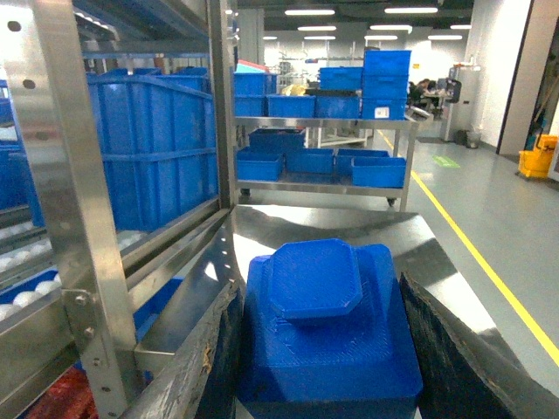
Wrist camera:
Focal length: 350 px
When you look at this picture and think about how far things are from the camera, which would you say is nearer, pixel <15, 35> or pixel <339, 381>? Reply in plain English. Pixel <339, 381> sits closer.
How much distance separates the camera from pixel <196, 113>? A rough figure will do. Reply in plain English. I'd say 97 centimeters.
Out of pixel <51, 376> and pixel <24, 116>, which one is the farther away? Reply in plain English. Pixel <51, 376>, it's more distant.
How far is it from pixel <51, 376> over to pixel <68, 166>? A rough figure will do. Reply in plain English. Approximately 25 centimeters.
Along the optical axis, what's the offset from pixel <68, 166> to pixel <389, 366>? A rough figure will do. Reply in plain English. Approximately -30 centimeters.
